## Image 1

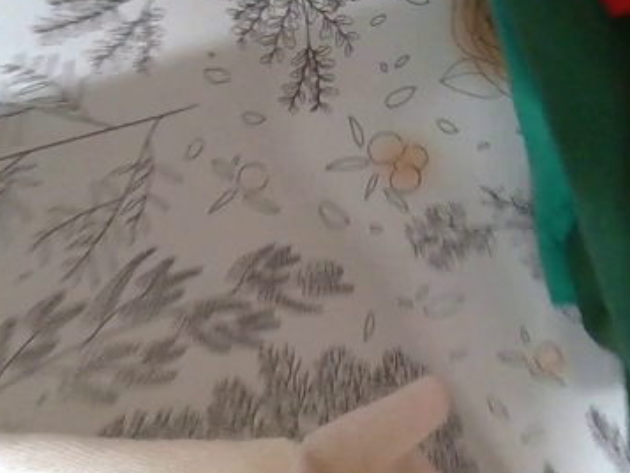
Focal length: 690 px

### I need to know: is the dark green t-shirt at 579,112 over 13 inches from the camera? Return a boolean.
False

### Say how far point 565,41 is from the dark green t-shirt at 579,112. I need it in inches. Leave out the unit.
0.6

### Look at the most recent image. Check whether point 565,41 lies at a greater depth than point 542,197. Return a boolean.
False

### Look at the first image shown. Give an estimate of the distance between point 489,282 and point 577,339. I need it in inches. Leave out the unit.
1.1

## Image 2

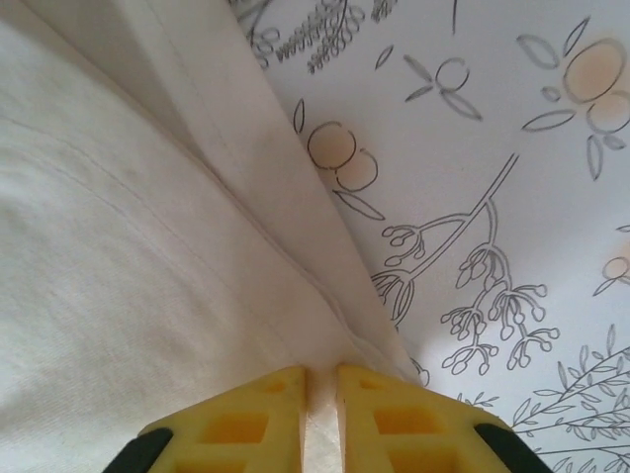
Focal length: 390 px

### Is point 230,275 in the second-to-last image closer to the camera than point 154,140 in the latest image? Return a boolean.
False

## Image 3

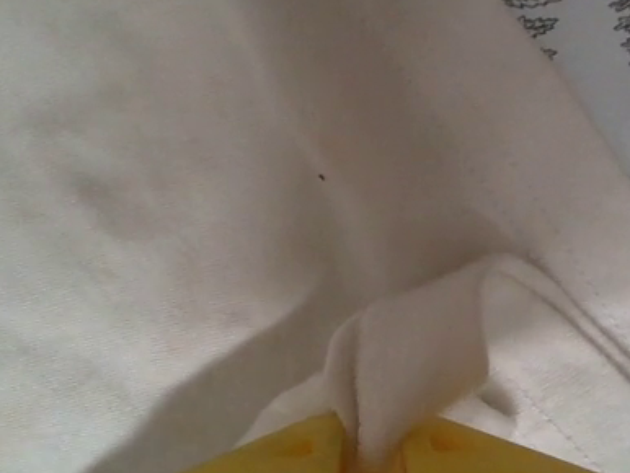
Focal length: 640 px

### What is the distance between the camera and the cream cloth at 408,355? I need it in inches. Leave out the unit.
3.8

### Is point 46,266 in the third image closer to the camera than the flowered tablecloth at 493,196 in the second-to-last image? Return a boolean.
False

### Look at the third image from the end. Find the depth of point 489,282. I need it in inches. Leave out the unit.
7.4

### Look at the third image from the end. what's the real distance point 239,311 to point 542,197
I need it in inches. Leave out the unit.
3.4

